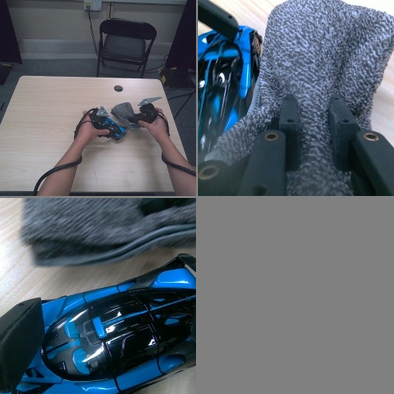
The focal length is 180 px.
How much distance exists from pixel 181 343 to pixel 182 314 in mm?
17

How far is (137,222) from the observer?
4.68 inches

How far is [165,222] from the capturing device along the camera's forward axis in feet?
0.396

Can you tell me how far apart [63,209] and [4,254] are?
0.090m

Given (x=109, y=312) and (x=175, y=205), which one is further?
(x=175, y=205)

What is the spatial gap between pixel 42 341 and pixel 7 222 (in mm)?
165

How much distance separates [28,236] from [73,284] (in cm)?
5.3

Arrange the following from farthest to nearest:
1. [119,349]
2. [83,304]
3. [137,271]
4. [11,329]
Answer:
1. [137,271]
2. [83,304]
3. [119,349]
4. [11,329]

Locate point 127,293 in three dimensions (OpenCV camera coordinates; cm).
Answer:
(1.8, -0.2, 10.9)

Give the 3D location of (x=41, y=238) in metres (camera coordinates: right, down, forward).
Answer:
(-0.036, -0.036, 0.111)

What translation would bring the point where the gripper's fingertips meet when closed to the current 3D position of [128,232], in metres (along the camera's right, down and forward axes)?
(0.009, -0.050, 0.005)

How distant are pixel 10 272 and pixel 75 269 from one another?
56mm

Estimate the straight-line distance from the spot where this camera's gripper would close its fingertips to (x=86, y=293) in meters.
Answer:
0.021

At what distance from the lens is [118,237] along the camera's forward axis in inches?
4.62

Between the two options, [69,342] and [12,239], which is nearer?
[69,342]

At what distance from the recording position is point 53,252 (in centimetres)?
11.9

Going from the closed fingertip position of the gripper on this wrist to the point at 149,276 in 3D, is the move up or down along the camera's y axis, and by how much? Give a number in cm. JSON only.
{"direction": "up", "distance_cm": 2.1}

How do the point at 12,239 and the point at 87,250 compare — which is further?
the point at 12,239

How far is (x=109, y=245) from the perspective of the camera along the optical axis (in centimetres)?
11.8

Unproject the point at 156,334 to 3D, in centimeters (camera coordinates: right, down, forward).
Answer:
(3.1, 2.1, 9.3)

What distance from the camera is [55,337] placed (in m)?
0.097

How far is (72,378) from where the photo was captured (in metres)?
0.088

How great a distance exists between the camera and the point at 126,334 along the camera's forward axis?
0.091 m

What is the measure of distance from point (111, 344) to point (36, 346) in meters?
0.036

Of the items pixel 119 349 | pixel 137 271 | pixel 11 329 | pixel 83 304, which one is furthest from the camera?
pixel 137 271

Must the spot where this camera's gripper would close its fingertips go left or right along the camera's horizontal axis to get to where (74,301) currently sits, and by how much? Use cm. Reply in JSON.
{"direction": "left", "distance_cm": 2.6}

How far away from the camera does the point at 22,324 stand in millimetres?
71
